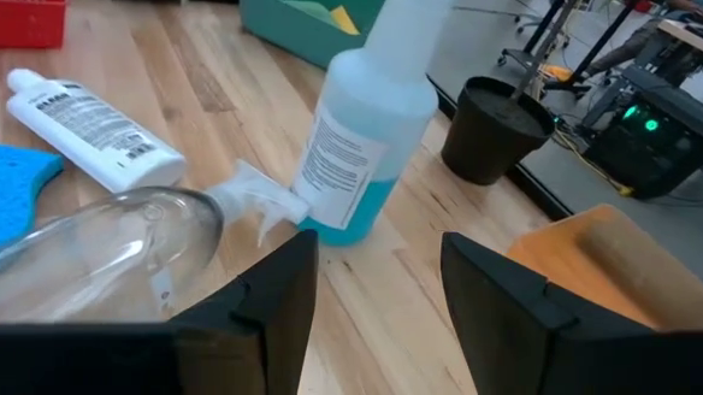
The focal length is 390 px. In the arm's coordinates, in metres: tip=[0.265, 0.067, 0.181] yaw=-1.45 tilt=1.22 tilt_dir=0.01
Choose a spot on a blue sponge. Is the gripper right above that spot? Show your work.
Blue sponge: at (4, 172)
Going straight down, the gripper lands: below the image
Error right in the image ≈ -0.229 m
Error up in the image ≈ 0.154 m
Image right, in the arm's axes = (cos(yaw), sin(yaw)) = (cos(-1.45), sin(-1.45)) = (0.121, -0.993)
Image up, in the arm's axes = (-sin(yaw), cos(yaw)) = (0.993, 0.121)
Move = error right × image right + error up × image up = -0.229 × (0.121, -0.993) + 0.154 × (0.993, 0.121) = (0.125, 0.246) m
Goal = tip + move = (0.265, 0.067) + (0.125, 0.246) = (0.390, 0.313) m
Distance to move = √(0.125² + 0.246²) = 0.276 m
Lined up (within 0.02 m)? 0.276 ≥ 0.02, so no
